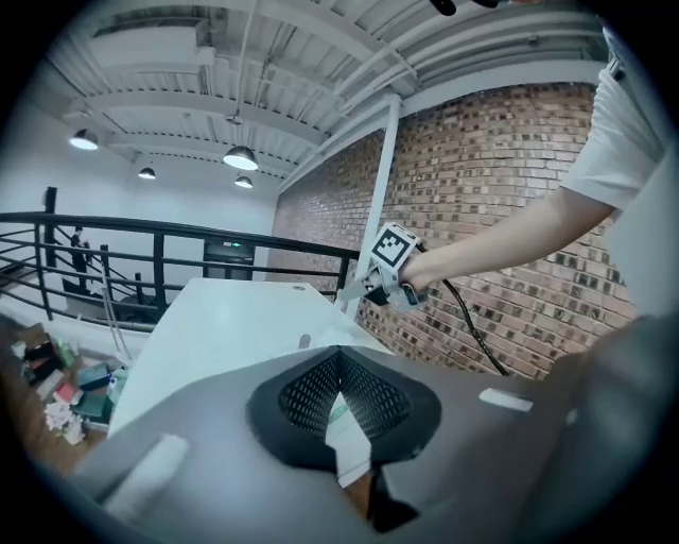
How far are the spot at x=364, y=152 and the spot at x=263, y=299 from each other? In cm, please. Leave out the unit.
188.1
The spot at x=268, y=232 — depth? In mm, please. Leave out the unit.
5444
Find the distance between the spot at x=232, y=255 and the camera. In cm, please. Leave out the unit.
529.5
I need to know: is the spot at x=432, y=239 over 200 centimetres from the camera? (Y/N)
N
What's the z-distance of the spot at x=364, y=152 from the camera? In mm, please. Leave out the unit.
1620
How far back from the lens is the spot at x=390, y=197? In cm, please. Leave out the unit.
128.2
